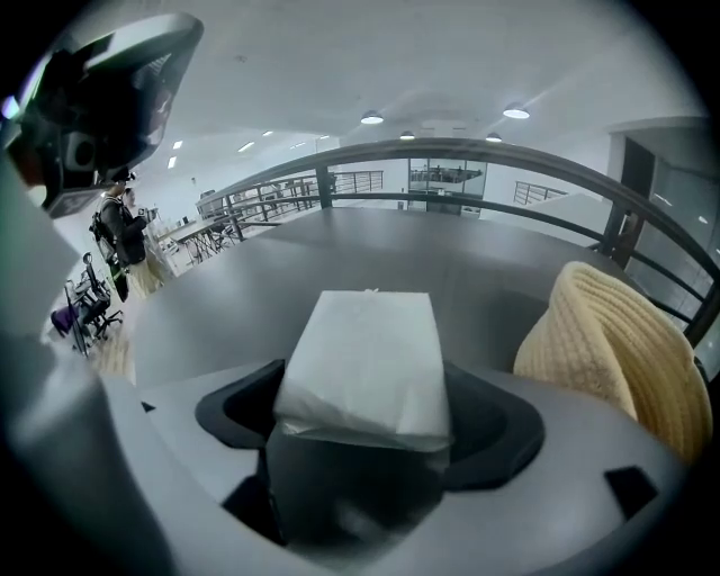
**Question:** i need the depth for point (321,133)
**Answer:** 3992 mm

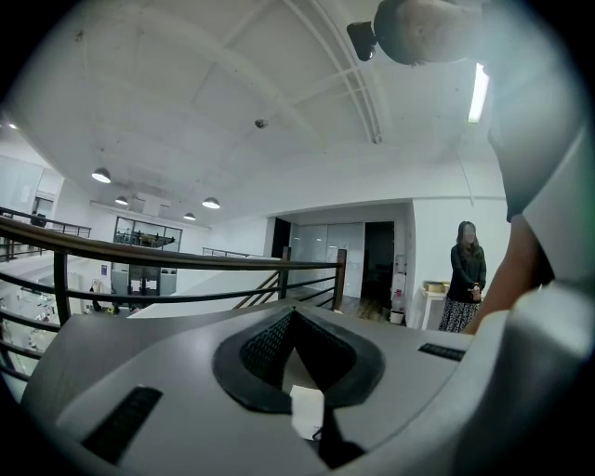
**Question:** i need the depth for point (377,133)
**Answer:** 2054 mm

